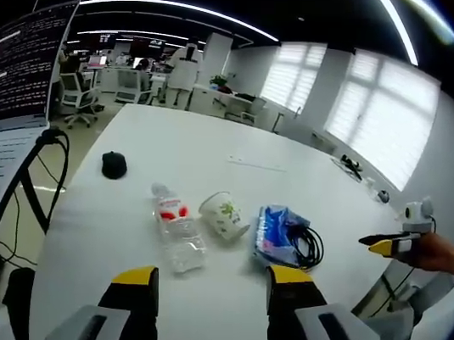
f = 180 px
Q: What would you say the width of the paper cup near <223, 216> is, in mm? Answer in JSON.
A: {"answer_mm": 58}
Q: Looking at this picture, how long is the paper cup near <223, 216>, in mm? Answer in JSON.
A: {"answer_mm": 89}
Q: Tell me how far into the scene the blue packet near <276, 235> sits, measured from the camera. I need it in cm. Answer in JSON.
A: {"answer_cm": 33.9}
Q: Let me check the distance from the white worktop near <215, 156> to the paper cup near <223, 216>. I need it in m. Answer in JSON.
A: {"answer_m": 0.350}
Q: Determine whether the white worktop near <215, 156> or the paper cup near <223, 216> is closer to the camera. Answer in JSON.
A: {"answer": "paper cup"}
